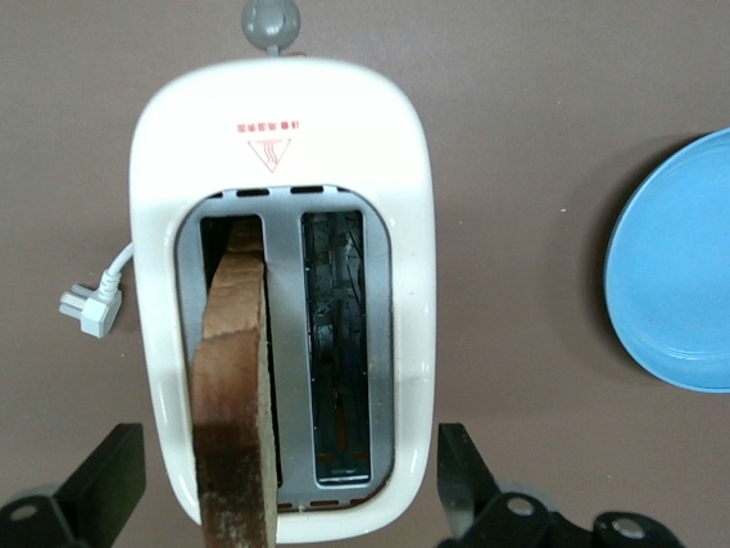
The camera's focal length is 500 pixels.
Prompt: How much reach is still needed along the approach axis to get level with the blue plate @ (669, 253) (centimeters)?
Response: 20.7 centimeters.

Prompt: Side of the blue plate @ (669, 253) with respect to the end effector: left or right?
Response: Right.

